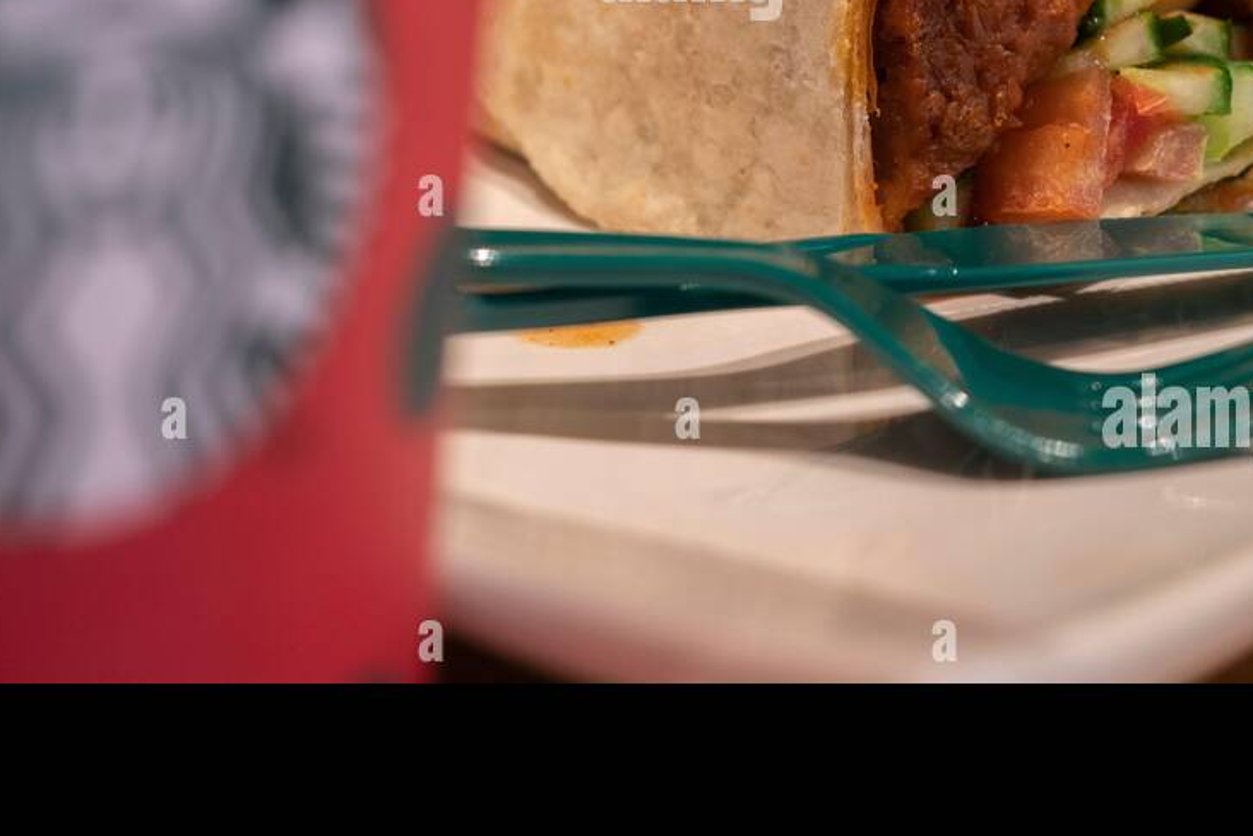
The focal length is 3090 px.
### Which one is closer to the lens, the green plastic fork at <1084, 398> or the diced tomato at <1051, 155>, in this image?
The green plastic fork.

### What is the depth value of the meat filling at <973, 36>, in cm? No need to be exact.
37cm.

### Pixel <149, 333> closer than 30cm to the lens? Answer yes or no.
Yes.

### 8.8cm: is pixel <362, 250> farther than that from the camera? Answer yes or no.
Yes.

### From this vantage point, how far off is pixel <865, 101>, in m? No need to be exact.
0.36m.

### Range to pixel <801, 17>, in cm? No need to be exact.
36cm.

